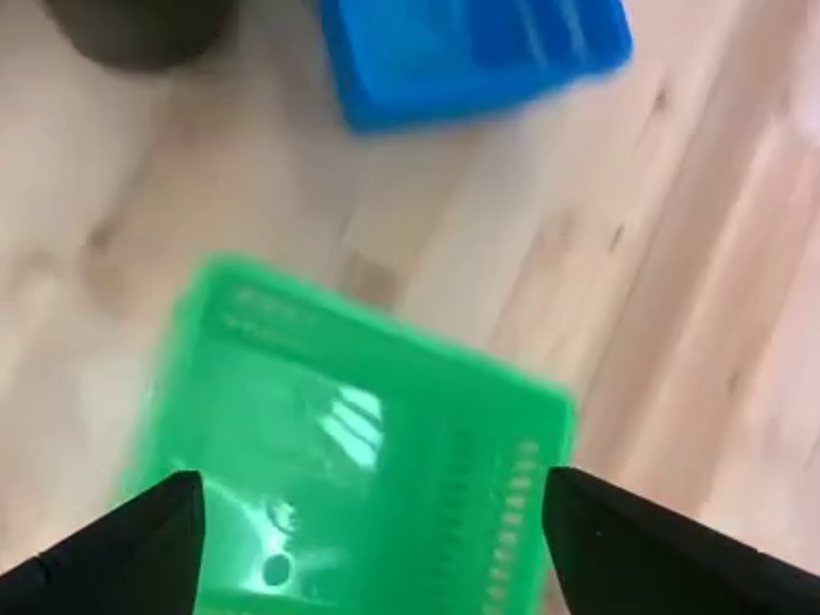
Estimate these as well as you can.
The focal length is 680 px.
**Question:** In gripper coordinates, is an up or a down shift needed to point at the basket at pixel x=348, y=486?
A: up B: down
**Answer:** B

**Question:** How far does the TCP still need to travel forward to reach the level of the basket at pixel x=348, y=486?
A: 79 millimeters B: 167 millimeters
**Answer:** B

